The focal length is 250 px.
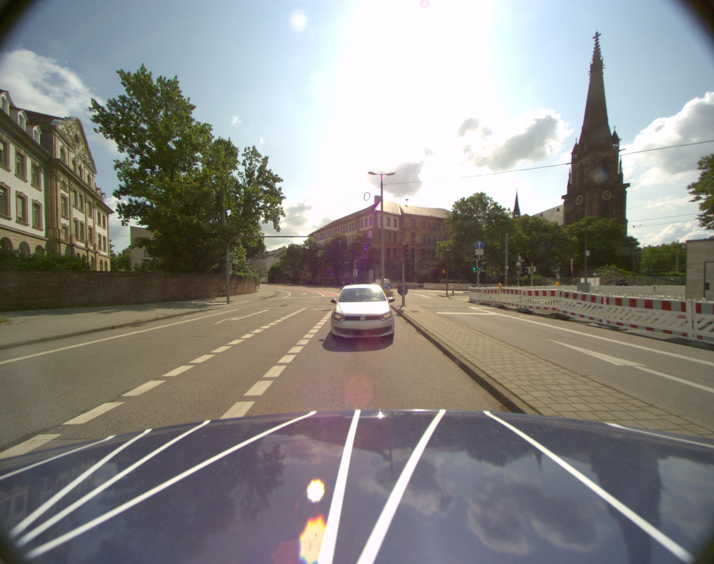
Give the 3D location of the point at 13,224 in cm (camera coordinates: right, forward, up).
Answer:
(-3122, 2268, 547)

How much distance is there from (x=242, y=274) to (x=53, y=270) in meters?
15.0

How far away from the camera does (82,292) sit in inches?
602

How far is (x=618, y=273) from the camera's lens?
4349cm

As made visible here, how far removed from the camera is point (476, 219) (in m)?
51.5

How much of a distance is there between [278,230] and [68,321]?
1683 centimetres

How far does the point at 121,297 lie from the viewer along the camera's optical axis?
16925 mm

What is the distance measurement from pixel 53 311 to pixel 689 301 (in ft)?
95.0

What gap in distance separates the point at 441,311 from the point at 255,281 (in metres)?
28.3

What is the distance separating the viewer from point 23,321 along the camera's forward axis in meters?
10.7

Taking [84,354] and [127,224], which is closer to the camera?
[84,354]

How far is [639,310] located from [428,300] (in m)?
13.3

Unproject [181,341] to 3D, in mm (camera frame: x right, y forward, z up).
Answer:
(-5241, 7431, -1688)

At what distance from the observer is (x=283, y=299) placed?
24070mm

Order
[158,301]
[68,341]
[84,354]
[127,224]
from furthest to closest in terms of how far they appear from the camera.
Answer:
1. [127,224]
2. [158,301]
3. [68,341]
4. [84,354]

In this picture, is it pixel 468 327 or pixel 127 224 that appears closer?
pixel 468 327

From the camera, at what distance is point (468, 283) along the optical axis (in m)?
50.5

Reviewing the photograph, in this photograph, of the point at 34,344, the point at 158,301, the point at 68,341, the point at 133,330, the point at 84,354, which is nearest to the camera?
the point at 84,354

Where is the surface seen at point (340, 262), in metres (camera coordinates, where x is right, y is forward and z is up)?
(-5.02, 68.56, 6.01)

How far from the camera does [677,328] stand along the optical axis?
9131 millimetres

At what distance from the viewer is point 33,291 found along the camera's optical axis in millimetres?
13706

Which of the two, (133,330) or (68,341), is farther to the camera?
(133,330)

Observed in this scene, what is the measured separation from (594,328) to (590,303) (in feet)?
3.18
